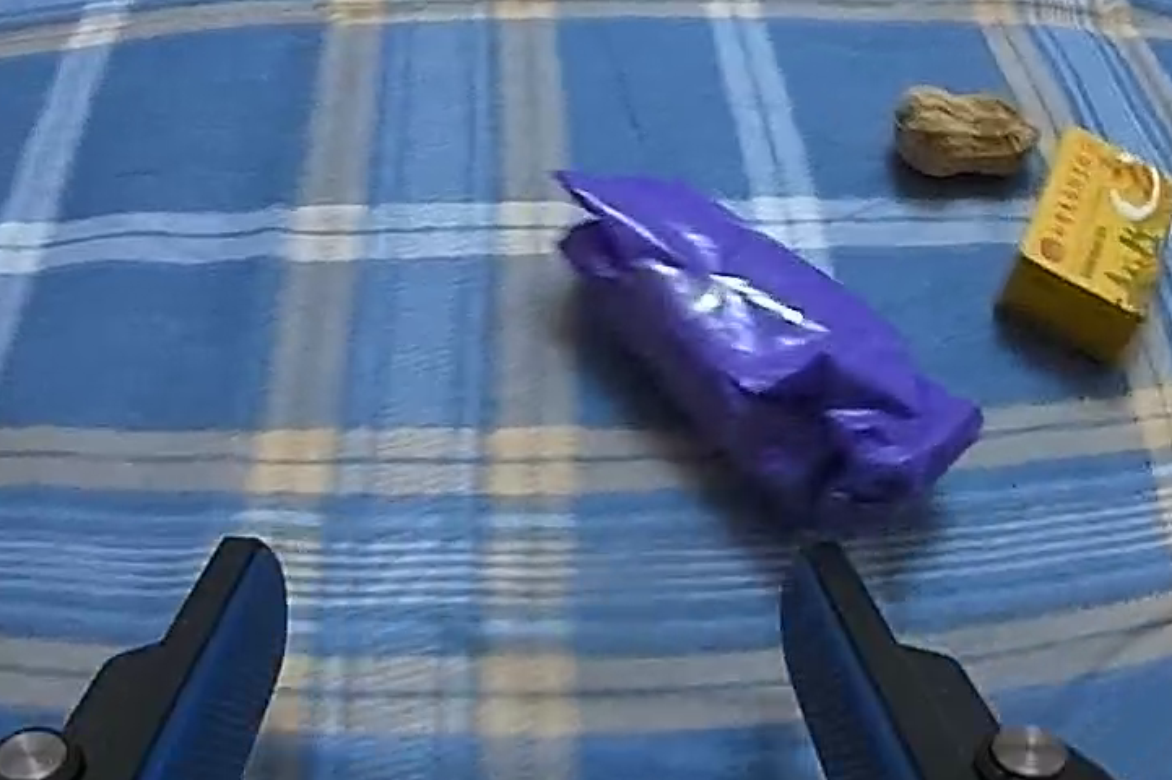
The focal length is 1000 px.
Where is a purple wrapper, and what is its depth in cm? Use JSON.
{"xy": [763, 350], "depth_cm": 14.4}
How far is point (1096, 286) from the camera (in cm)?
15.5
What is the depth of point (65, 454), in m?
0.16
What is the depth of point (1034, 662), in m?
0.13
